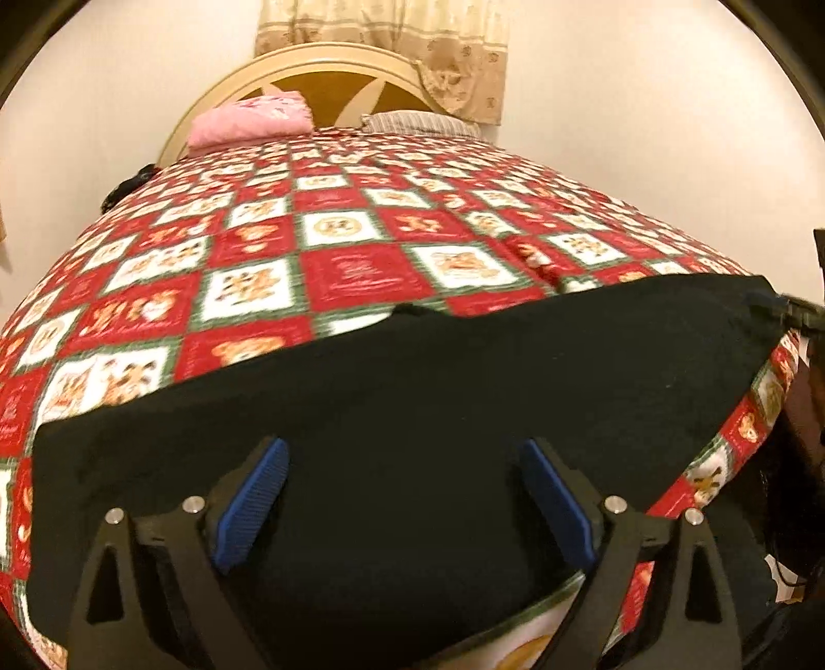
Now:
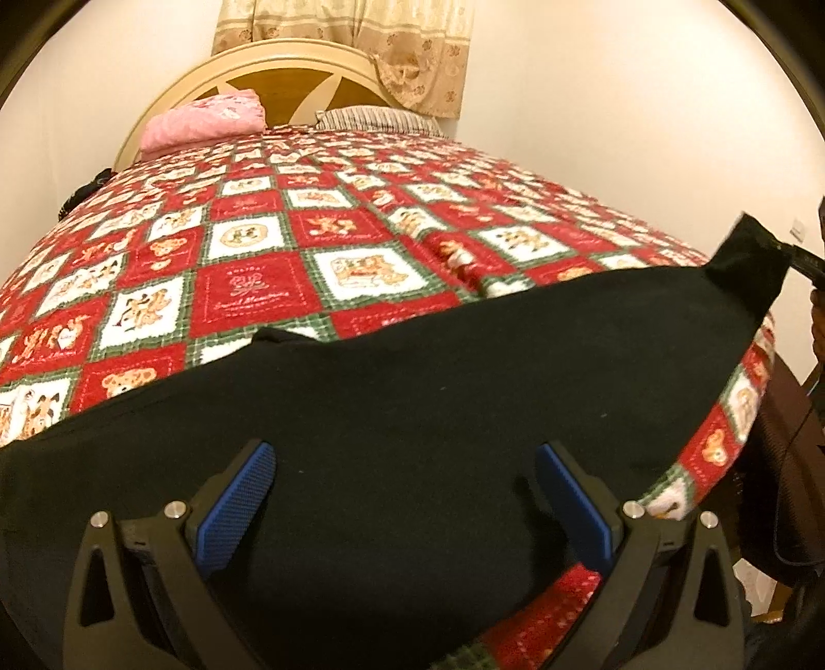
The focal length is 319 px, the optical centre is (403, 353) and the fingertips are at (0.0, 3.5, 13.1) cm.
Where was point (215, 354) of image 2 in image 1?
[346, 327]
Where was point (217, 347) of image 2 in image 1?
[347, 320]
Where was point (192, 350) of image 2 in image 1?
[317, 323]
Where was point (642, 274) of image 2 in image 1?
[686, 280]
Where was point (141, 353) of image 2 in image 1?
[258, 324]
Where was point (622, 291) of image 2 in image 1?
[669, 294]
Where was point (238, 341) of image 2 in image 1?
[367, 317]
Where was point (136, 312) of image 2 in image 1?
[240, 288]
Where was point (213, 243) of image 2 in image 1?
[308, 231]
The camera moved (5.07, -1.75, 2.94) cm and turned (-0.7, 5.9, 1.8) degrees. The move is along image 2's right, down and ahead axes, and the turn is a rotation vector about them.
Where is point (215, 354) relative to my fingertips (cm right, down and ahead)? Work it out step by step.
In image 1: (346, 327)
Lens distortion: too large to triangulate
Depth ~ 15.7 cm
Right of the camera ~ -10.6 cm
Down from the camera ~ 0.1 cm
Offset = (right, down, depth) - fingertips = (-10.6, 0.1, 15.7) - (0.0, 3.5, 13.1) = (-10.6, -3.4, 2.6) cm
Between the fingers? no
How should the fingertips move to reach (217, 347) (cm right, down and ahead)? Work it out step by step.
In image 1: (347, 320)
Lens distortion: too large to triangulate
Depth ~ 16.1 cm
Right of the camera ~ -10.7 cm
Down from the camera ~ -0.4 cm
Offset = (right, down, depth) - fingertips = (-10.7, -0.4, 16.1) - (0.0, 3.5, 13.1) = (-10.7, -3.9, 3.0) cm
Between the fingers? no
